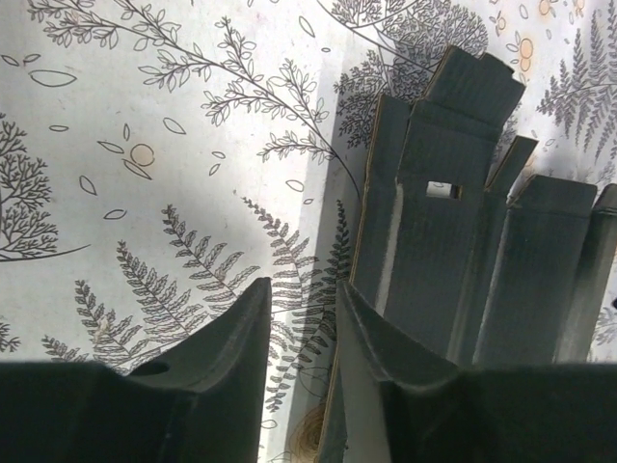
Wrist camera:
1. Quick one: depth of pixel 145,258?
144 mm from the camera.
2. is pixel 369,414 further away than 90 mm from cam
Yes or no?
No
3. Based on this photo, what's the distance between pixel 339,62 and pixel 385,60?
approx 23 mm
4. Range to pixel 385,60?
Estimated at 175 mm.
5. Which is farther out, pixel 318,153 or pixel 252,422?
Pixel 318,153, by depth.
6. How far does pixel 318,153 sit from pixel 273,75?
Roughly 35 mm.
